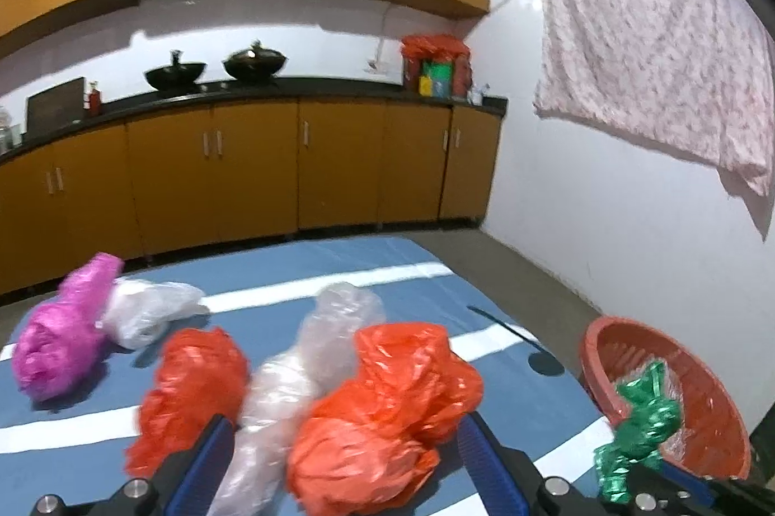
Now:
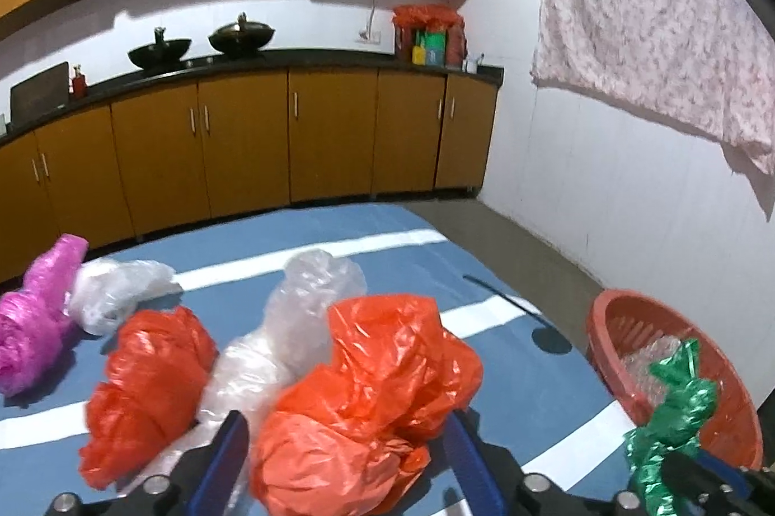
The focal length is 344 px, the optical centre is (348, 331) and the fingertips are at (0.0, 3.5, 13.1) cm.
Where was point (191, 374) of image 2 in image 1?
[230, 386]
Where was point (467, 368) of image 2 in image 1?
[471, 384]
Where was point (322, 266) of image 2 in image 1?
[349, 297]
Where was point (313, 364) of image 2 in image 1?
[340, 380]
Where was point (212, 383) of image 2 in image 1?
[252, 394]
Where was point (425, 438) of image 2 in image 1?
[435, 442]
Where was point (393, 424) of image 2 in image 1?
[411, 427]
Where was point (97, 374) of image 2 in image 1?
[134, 384]
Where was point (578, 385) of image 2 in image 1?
[570, 403]
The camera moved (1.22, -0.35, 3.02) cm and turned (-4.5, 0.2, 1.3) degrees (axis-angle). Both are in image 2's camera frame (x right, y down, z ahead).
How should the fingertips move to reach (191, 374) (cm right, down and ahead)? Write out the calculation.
Match in image 1: (230, 386)
Lens distortion: too large to triangulate
Estimated depth ≈ 15.4 cm
Right of the camera ≈ -7.6 cm
Down from the camera ≈ 2.1 cm
From the fingertips = (right, down, depth) - fingertips = (-7.6, 2.1, 15.4) - (0.0, 3.5, 13.1) = (-7.6, -1.4, 2.3) cm
Is that point where the fingertips would close? no
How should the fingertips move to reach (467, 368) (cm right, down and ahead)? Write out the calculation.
Match in image 1: (471, 384)
Lens distortion: too large to triangulate
Estimated depth ≈ 15.0 cm
Right of the camera ≈ 5.4 cm
Down from the camera ≈ 1.7 cm
From the fingertips = (right, down, depth) - fingertips = (5.4, 1.7, 15.0) - (0.0, 3.5, 13.1) = (5.4, -1.8, 1.9) cm
Is that point where the fingertips would close? no
